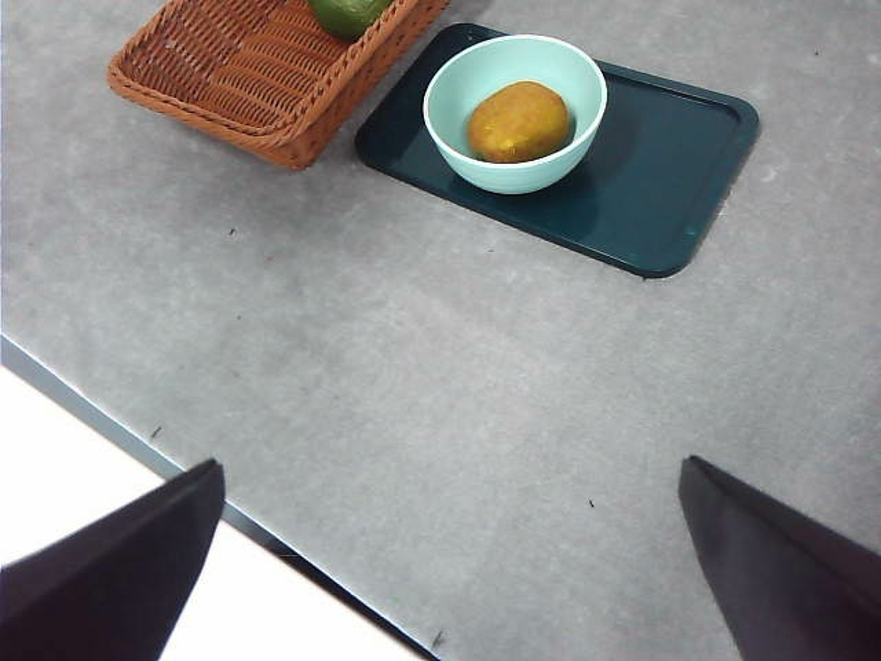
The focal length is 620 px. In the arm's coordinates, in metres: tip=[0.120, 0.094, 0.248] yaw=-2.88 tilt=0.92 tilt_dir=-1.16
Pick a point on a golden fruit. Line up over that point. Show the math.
Golden fruit: at (519, 123)
Where the gripper would land: (537, 614)
Gap right in the image ≈ 0.011 m (measured in the arm's xy plane; from this camera angle, the point appears left of the landing spot)
Gap up in the image ≈ 0.294 m
Image right, in the arm's axes = (cos(yaw), sin(yaw)) = (cos(-2.88), sin(-2.88)) = (-0.966, -0.259)
Image up, in the arm's axes = (-sin(yaw), cos(yaw)) = (0.259, -0.966)
Move = gap right × image right + gap up × image up = 0.011 × (-0.966, -0.259) + 0.294 × (0.259, -0.966) = (0.066, -0.287) m
New position = tip + move = (0.120, 0.094) + (0.066, -0.287) = (0.186, -0.193) m
Length of the move = √(0.066² + (-0.287)²) = 0.294 m
Lined up to begin with (within 0.02 m)? 0.294 ≥ 0.02, so no
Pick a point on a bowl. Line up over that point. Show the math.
Bowl: at (585, 112)
Where the gripper would land: (537, 614)
Gap right in the image ≈ 0.056 m
Gap up in the image ≈ 0.306 m
Image right, in the arm's axes = (cos(yaw), sin(yaw)) = (cos(-2.88), sin(-2.88)) = (-0.966, -0.259)
Image up, in the arm's axes = (-sin(yaw), cos(yaw)) = (0.259, -0.966)
Move = gap right × image right + gap up × image up = 0.056 × (-0.966, -0.259) + 0.306 × (0.259, -0.966) = (0.025, -0.310) m
New position = tip + move = (0.120, 0.094) + (0.025, -0.310) = (0.145, -0.216) m
Length of the move = √(0.025² + (-0.310)²) = 0.311 m
Lined up to begin with (within 0.02 m)? 0.311 ≥ 0.02, so no
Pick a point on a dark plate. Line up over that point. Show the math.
Dark plate: at (675, 165)
Where the gripper would land: (537, 614)
Gap right in the image ≈ 0.114 m
Gap up in the image ≈ 0.283 m
Image right, in the arm's axes = (cos(yaw), sin(yaw)) = (cos(-2.88), sin(-2.88)) = (-0.966, -0.259)
Image up, in the arm's axes = (-sin(yaw), cos(yaw)) = (0.259, -0.966)
Move = gap right × image right + gap up × image up = 0.114 × (-0.966, -0.259) + 0.283 × (0.259, -0.966) = (-0.037, -0.303) m
New position = tip + move = (0.120, 0.094) + (-0.037, -0.303) = (0.083, -0.209) m
Length of the move = √((-0.037)² + (-0.303)²) = 0.305 m
Lined up to begin with (within 0.02 m)? 0.305 ≥ 0.02, so no
